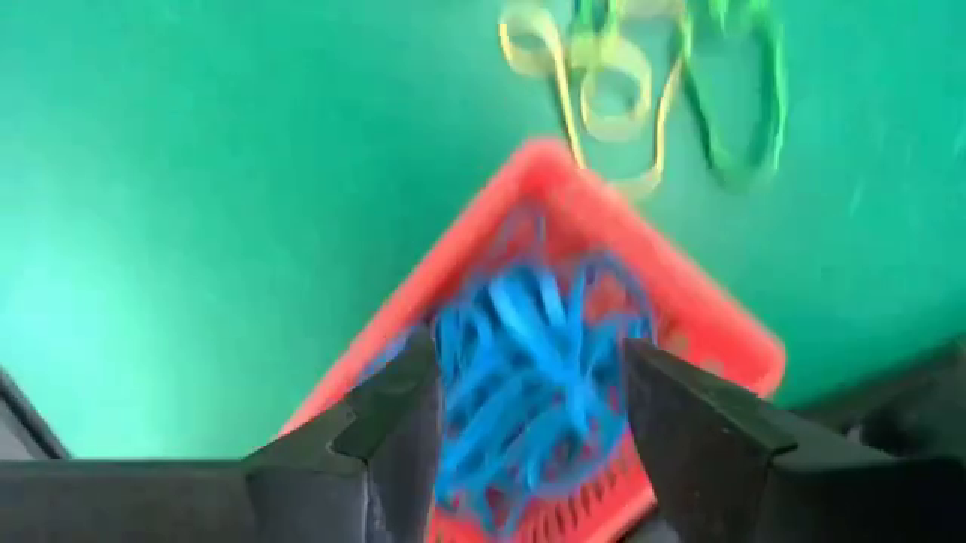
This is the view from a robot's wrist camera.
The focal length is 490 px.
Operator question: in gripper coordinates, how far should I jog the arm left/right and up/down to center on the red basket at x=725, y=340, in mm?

Right: 73 millimeters; down: 28 millimeters.

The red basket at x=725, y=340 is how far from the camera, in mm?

Approximately 173 millimeters.

